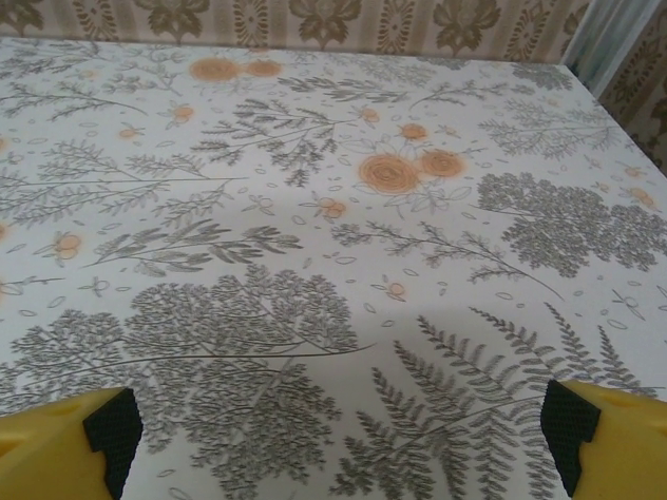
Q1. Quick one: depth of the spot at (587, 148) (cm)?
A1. Around 31.8 centimeters

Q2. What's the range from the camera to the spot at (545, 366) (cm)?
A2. Around 19.5 centimeters

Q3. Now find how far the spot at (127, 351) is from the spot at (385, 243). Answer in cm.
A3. Around 14.2 centimeters

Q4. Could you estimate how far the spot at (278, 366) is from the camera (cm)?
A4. Around 18.5 centimeters

